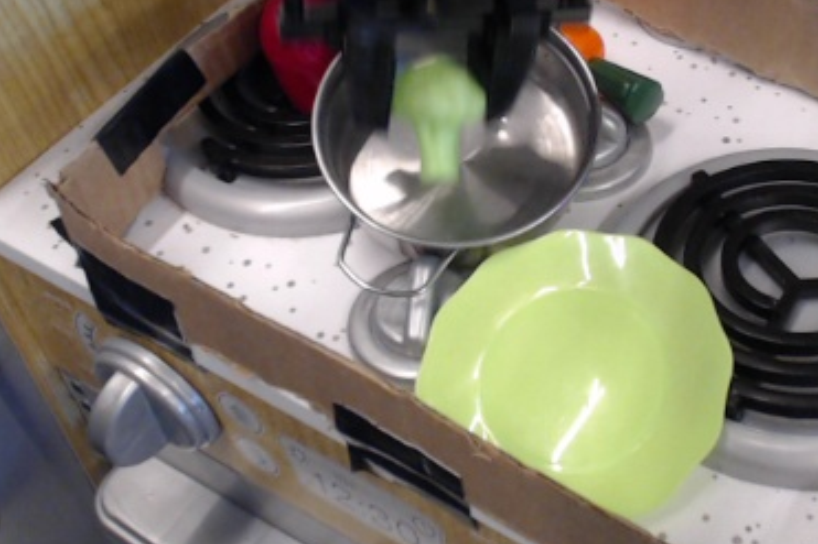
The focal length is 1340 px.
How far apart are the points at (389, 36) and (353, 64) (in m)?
0.015
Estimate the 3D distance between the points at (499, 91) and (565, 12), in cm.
3.5
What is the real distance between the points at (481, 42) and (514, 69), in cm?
2.2
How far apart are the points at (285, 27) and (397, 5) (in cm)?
3.6
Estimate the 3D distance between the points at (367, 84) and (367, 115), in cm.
1.6
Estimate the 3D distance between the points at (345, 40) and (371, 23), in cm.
1.0
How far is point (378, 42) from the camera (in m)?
0.415
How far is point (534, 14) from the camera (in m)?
0.429
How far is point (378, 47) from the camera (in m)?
0.417
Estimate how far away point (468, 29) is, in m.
0.434
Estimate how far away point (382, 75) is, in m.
0.428
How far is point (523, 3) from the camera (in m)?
0.428
